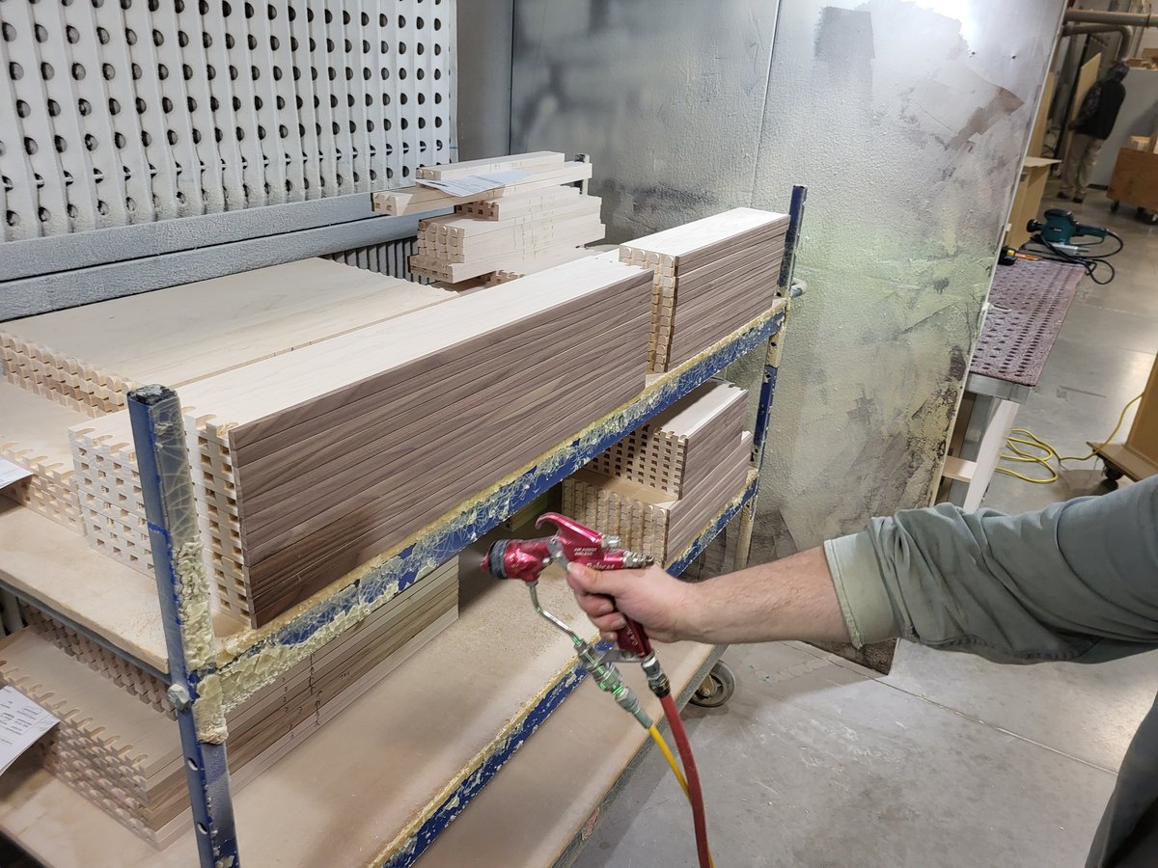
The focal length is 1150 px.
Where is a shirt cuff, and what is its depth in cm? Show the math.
Pixel: (861, 589)
Endpoints: (844, 537), (878, 641)
Size in the image = √((878 − 844)² + (641 − 537)²) = 109 px
Actual size ≈ 12.0 cm
Distance = focal length × actual size ÷ size in the image = 1150 × 12.0 ÷ 109 = 126.6 cm
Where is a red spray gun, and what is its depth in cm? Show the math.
Pixel: (595, 559)
Endpoints: (535, 522), (650, 723)
Size in the image = √((650 − 535)² + (723 − 522)²) = 232 px
Actual size ≈ 26.7 cm
Distance = focal length × actual size ÷ size in the image = 1150 × 26.7 ÷ 232 = 132.3 cm
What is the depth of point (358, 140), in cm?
172.6
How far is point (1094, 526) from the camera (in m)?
1.186
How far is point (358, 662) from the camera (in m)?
1.499
